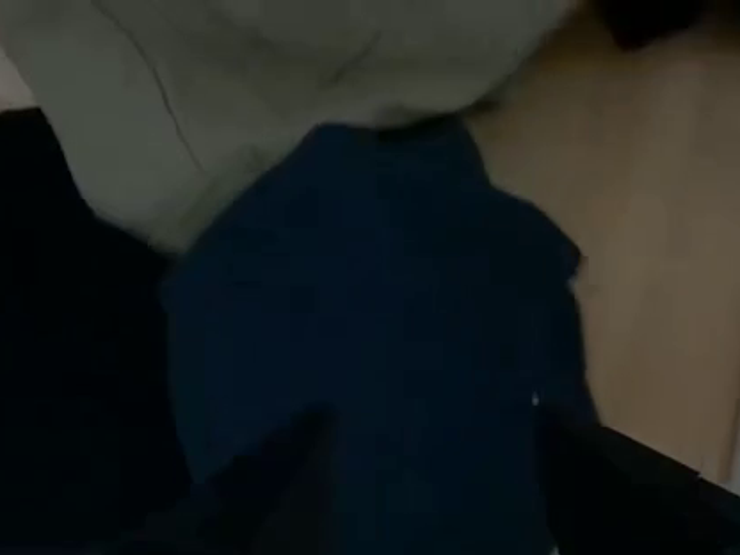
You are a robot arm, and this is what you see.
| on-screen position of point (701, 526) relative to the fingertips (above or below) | below |
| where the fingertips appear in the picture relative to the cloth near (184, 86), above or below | below |
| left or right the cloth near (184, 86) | left |
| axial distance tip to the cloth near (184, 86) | 0.10 meters |
